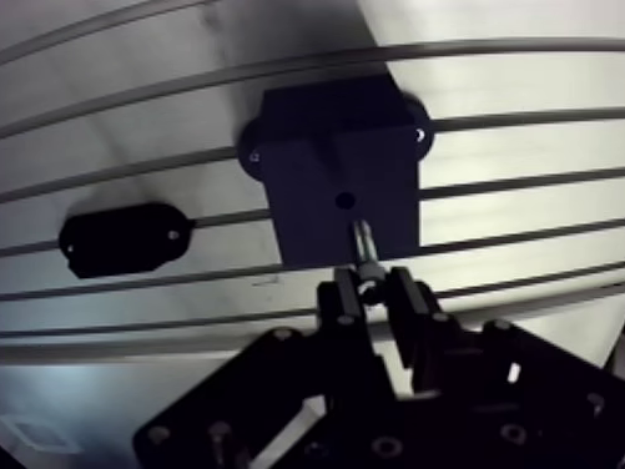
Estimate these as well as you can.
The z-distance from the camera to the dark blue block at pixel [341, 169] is 22 cm.
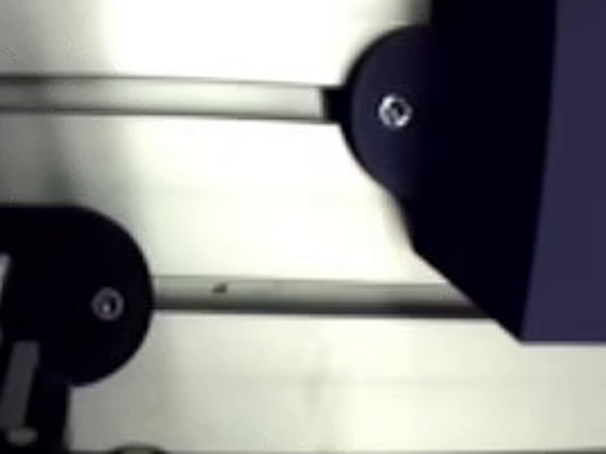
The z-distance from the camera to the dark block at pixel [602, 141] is 16 cm.
